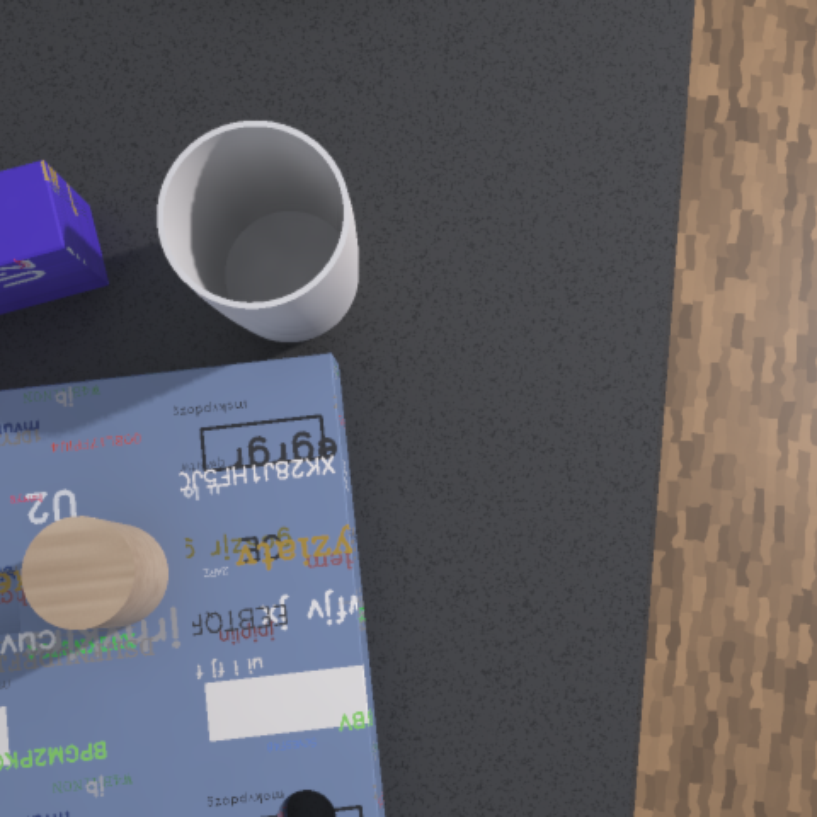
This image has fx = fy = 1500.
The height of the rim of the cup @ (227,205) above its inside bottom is 0.082 metres.
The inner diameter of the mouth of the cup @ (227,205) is 0.054 metres.
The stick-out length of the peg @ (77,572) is 0.048 metres.
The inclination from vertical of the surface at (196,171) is 1 degree.
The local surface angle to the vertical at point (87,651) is 90 degrees.
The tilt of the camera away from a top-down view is 8 degrees.
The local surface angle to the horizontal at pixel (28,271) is 90 degrees.
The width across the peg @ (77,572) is 0.034 metres.
